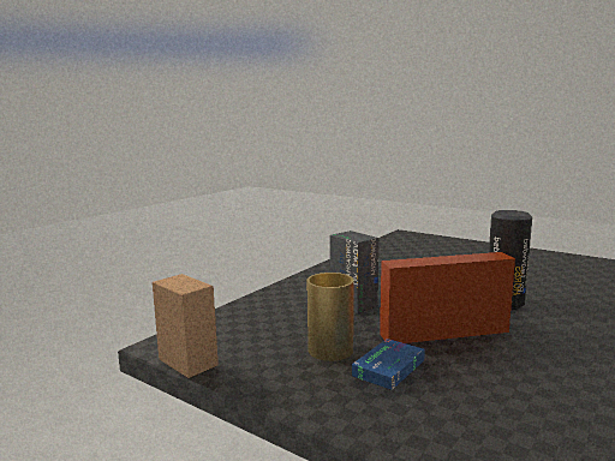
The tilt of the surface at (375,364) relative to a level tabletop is 1°.
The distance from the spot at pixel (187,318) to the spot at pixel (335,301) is 15.9cm.
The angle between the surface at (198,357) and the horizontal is 90°.
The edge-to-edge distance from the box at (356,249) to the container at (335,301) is 9.0cm.
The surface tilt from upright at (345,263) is 0°.
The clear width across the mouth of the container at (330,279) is 4.9cm.
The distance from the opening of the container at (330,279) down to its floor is 8.6cm.
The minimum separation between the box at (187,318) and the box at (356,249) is 22.1cm.
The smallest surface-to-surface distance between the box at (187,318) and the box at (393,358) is 15.0cm.
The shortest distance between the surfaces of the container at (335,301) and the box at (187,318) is 10.5cm.
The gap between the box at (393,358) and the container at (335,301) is 2.6cm.
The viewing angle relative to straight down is 76°.
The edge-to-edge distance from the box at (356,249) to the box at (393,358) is 11.2cm.
